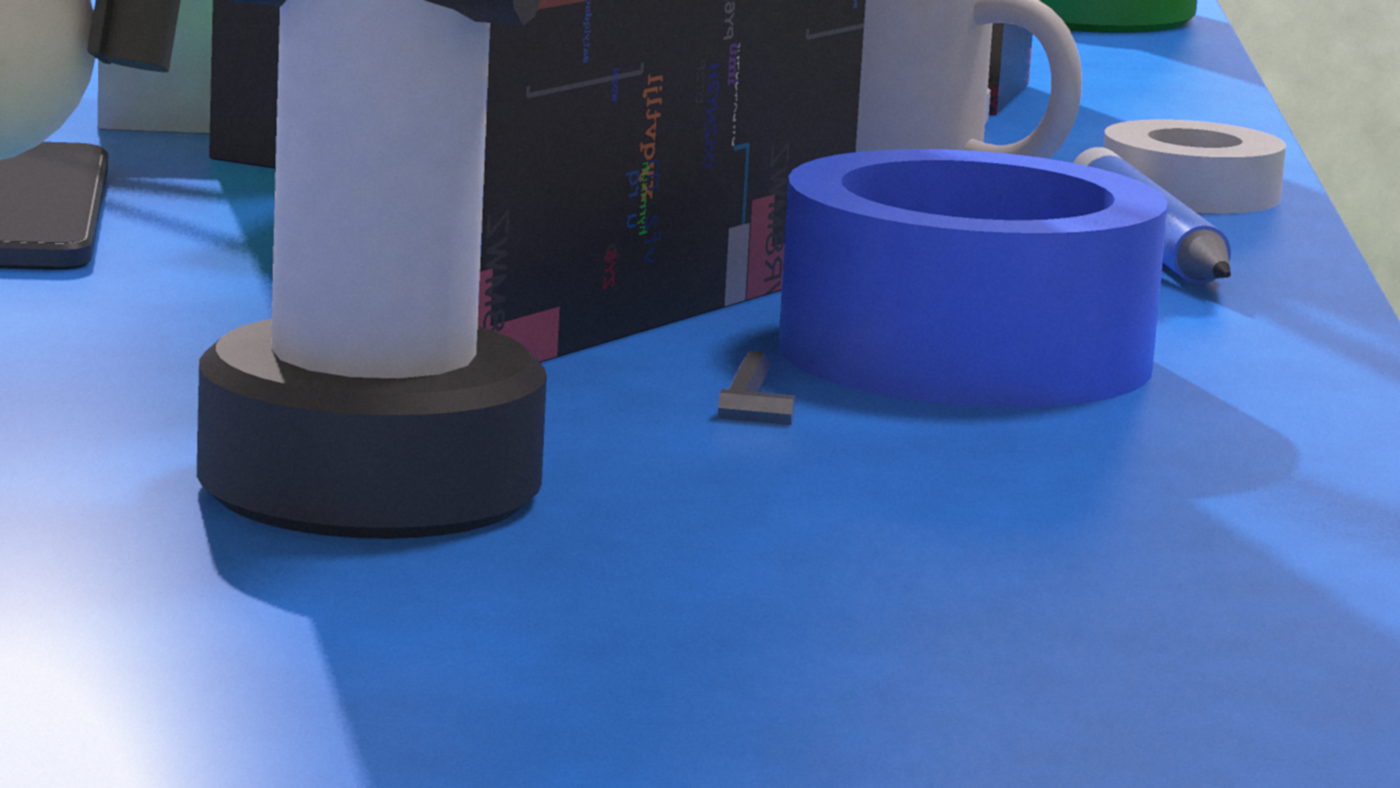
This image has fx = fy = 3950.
| 3D distance between the hex key at pixel (x=751, y=400) and the spot at (x=559, y=353) | 7.5 centimeters |
| the hex key at pixel (x=751, y=400) depth (from camera) | 102.9 centimeters |
| estimated depth of the spot at (x=1289, y=738) | 81.9 centimeters |
